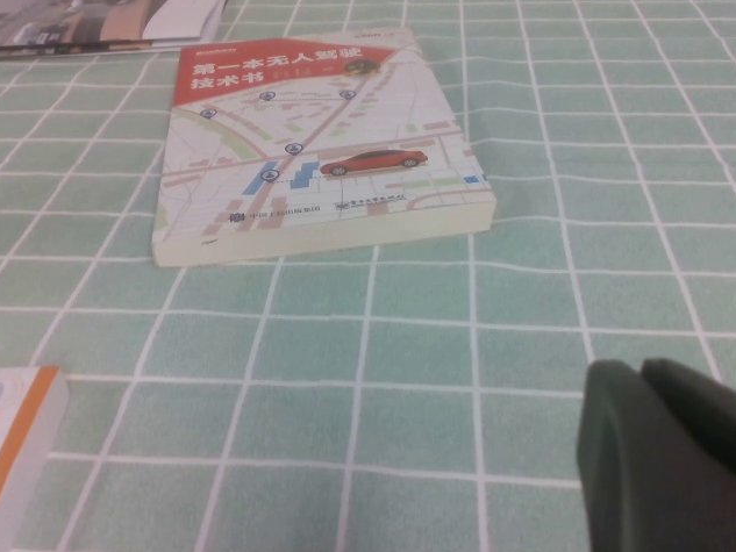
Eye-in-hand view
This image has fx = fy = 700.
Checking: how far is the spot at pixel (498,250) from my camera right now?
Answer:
352 millimeters or so.
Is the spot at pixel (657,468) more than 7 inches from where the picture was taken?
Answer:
No
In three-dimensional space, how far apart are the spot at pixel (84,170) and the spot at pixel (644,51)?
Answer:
Around 393 millimeters.
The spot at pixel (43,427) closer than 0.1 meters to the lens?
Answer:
No
